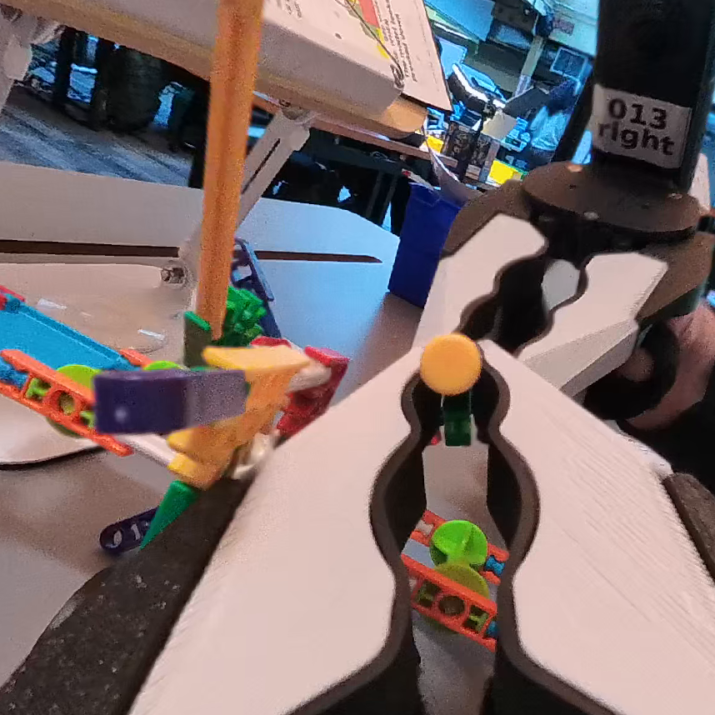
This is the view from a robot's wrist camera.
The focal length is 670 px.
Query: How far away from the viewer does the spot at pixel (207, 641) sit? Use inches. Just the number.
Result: 2.9
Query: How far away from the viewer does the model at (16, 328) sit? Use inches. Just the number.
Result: 8.6
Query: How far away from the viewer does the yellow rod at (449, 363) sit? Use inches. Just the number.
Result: 4.7
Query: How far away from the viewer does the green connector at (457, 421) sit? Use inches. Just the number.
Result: 5.2
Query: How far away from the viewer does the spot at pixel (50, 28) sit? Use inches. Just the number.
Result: 10.5
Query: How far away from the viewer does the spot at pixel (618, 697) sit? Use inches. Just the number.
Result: 2.3
